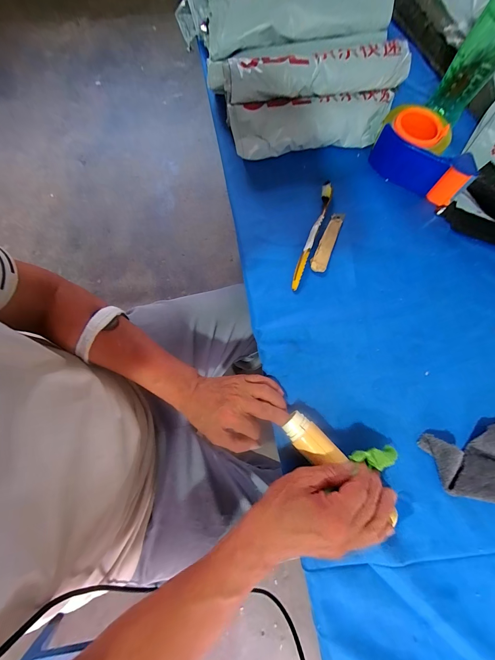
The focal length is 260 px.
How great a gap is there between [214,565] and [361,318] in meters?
0.332

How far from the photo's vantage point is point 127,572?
352 mm

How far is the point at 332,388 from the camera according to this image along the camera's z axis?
0.343m

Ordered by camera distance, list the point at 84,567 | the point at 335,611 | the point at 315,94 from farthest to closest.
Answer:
the point at 315,94
the point at 84,567
the point at 335,611

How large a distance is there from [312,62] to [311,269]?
294mm

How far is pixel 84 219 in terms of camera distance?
1.240 m

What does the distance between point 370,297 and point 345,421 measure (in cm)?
17.9

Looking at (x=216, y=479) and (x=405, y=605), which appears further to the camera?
(x=216, y=479)

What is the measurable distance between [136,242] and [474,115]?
1084 mm

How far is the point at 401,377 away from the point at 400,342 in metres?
0.048

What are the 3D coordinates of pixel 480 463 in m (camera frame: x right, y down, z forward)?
(0.285, 0.162, 0.304)

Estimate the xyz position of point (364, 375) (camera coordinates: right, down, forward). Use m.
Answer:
(0.160, 0.062, 0.346)

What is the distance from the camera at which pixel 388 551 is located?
29.0 centimetres

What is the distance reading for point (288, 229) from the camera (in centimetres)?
40.1

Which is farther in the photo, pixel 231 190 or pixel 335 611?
pixel 231 190

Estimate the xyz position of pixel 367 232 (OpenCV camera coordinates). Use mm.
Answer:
(189, -153, 403)

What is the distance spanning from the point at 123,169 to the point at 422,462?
156.1 cm

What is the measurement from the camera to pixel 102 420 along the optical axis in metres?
0.316

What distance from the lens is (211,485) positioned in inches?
16.49

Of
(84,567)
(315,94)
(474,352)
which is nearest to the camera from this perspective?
(84,567)

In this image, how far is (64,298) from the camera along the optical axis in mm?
319

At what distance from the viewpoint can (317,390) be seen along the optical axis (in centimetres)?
34.2

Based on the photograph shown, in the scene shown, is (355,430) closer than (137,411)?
Yes
